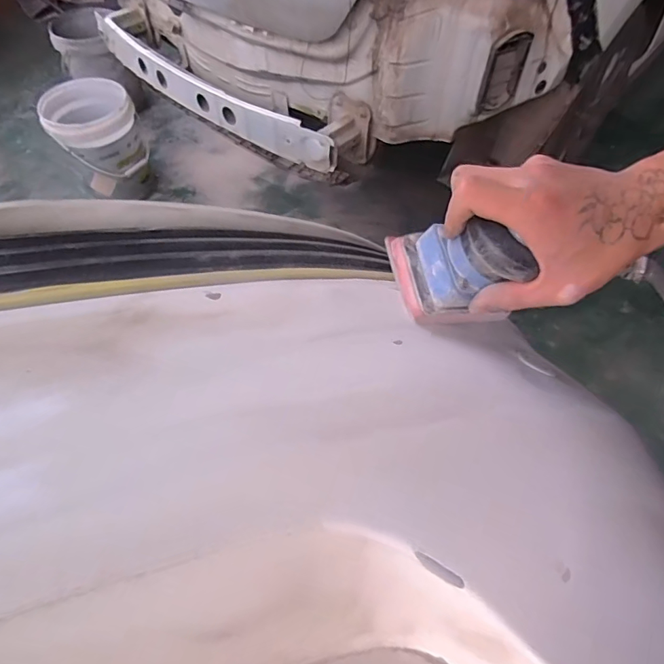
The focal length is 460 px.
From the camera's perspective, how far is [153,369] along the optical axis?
24.8 cm

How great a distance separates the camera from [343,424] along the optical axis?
239mm

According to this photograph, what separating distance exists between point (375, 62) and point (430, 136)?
225mm

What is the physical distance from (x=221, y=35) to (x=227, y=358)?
1.245 m

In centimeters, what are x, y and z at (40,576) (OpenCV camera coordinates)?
(-10.9, 9.1, 17.2)

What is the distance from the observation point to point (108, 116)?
57.93 inches

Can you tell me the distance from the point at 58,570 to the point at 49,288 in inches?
6.53

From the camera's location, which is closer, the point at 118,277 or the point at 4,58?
the point at 118,277

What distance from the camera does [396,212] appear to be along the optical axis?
1.697 m

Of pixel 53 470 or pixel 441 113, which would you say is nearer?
pixel 53 470

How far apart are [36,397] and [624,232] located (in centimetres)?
34.7

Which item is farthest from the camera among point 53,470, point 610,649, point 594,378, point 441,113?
point 594,378

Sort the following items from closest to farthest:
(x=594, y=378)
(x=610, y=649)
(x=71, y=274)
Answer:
(x=610, y=649), (x=71, y=274), (x=594, y=378)

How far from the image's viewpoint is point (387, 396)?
26.3 centimetres

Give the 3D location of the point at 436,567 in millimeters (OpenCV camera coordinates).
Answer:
(50, 113, 220)

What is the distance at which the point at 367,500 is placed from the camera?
21.8 cm

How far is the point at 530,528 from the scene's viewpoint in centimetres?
25.3

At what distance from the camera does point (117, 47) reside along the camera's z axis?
56.49 inches

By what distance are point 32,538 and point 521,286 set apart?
0.299 m

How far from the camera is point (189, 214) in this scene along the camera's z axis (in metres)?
0.437

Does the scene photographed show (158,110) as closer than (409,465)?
No

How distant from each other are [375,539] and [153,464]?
108mm

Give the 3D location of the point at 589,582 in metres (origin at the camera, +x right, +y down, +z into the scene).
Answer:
(0.141, 0.137, 0.247)
